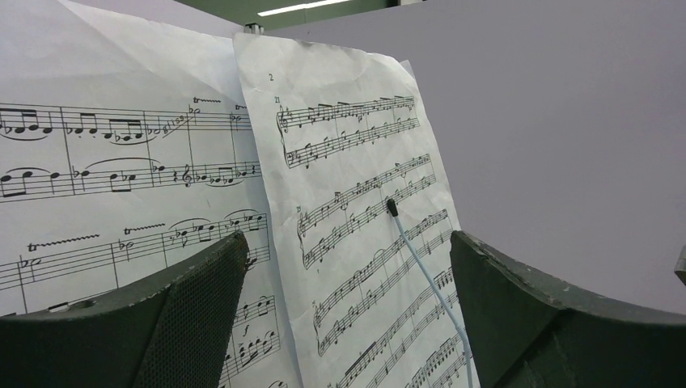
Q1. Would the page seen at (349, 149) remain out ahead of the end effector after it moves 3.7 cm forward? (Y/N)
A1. Y

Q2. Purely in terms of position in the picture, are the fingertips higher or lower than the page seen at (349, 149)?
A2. lower

